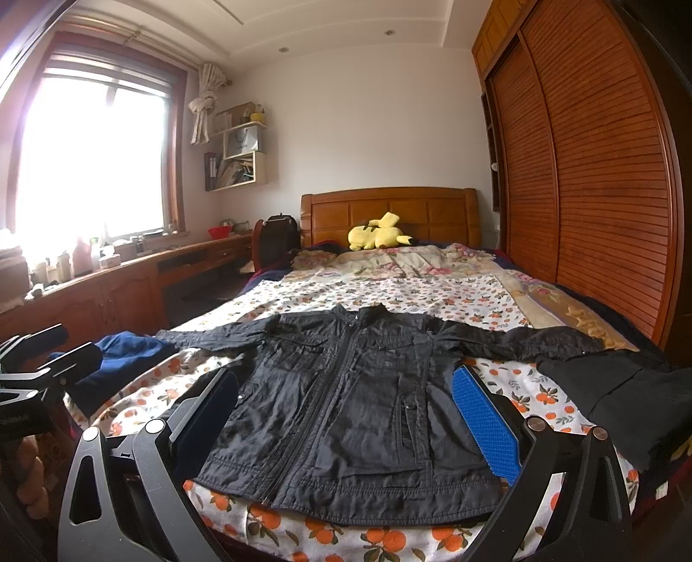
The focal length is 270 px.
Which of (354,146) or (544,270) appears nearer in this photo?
(544,270)

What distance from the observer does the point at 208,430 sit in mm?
76

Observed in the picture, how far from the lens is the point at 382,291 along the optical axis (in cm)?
109.8

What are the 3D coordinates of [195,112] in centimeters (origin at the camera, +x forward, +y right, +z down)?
(159.2, -128.3, -154.1)

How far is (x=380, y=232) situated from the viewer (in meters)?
1.891

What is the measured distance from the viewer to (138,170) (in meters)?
1.401

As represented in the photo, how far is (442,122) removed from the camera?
5.895 feet

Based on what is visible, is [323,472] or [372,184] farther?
[372,184]

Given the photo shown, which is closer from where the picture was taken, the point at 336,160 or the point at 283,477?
the point at 283,477

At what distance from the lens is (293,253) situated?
1.921m

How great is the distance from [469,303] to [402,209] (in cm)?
132.5

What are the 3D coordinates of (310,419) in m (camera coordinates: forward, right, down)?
(0.391, -0.058, 0.203)

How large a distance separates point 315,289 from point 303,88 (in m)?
2.048

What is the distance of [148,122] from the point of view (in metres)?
1.368

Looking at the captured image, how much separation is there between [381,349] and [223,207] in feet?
7.846

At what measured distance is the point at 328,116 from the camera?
1.960 metres

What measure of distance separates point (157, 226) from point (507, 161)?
8.618 feet
